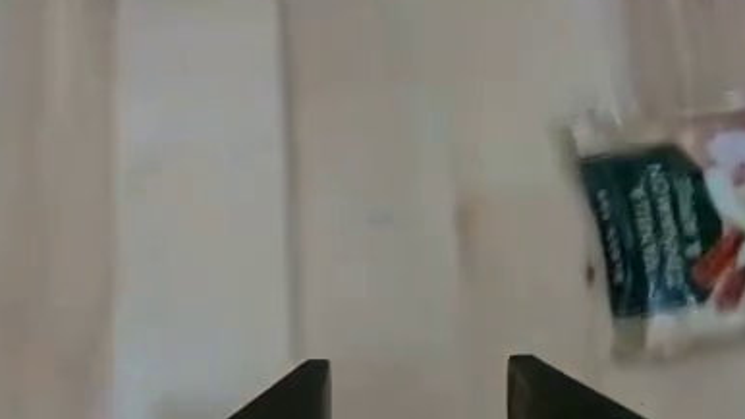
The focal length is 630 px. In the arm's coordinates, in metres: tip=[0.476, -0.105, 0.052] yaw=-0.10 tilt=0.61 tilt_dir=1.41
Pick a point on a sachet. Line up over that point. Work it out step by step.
Sachet: pixel (736, 213)
Spot straight below the gripper: (401, 406)
Gap right in the image ≈ 0.085 m
Gap up in the image ≈ 0.047 m
Image right, in the arm's axes = (cos(yaw), sin(yaw)) = (cos(-0.10), sin(-0.10)) = (0.995, -0.100)
Image up, in the arm's axes = (-sin(yaw), cos(yaw)) = (0.100, 0.995)
Move = gap right · image right + gap up · image up = 0.085 · (0.995, -0.100) + 0.047 · (0.100, 0.995) = (0.089, 0.038) m
Goal = tip + move = (0.476, -0.105) + (0.089, 0.038) = (0.565, -0.067) m
Distance to move = √(0.089² + 0.038²) = 0.097 m
Lined up already (within 0.02 m)? 0.097 ≥ 0.02, so no
